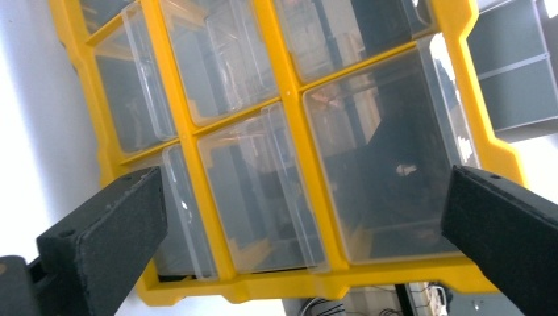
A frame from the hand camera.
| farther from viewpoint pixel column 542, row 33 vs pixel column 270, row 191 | pixel column 542, row 33 |
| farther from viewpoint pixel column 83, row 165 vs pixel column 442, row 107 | pixel column 83, row 165 |
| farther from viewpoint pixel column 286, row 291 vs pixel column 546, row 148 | pixel column 546, row 148 |
